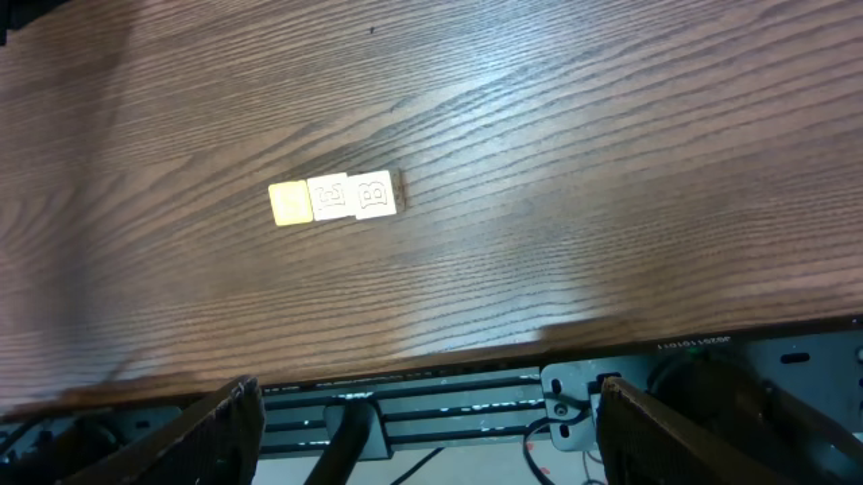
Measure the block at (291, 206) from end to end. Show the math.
True size ≈ 3.0 cm
Endpoints: (286, 181), (295, 222)
Apparent size = sqrt((295 - 286)^2 + (222 - 181)^2) = 42 px
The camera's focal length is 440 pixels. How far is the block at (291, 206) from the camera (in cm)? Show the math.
Distance = focal length * true size / apparent size = 440 * 3.0 / 42 = 31.4 cm
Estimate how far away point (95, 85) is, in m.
0.36
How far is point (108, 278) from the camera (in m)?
0.40
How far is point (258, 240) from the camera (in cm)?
35.7
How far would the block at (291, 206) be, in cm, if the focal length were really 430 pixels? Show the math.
Distance = focal length * true size / apparent size = 430 * 3.0 / 42 = 30.7 cm
